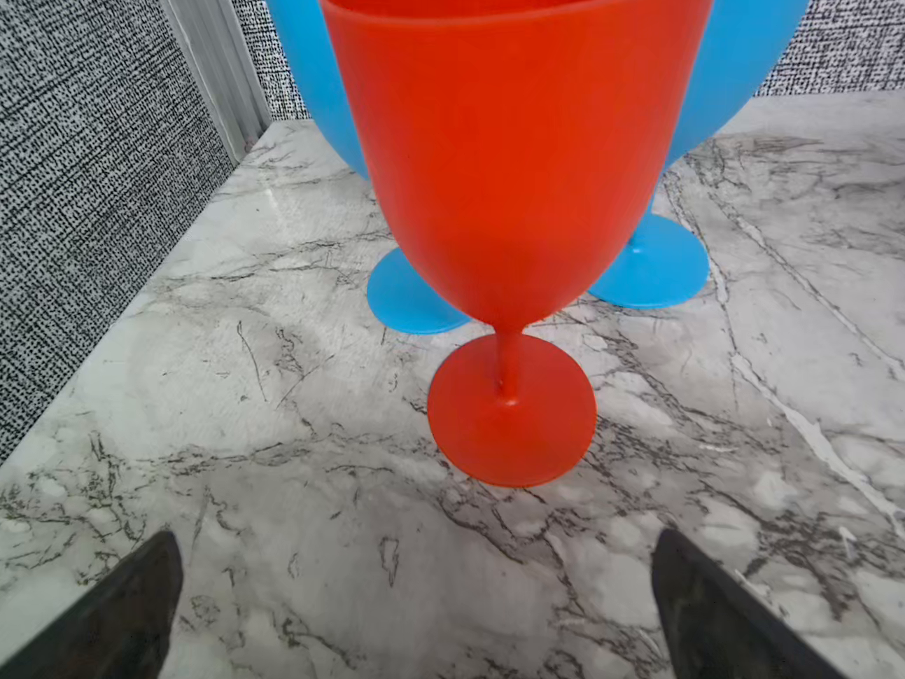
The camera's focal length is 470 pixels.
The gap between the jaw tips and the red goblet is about 9.3 centimetres.
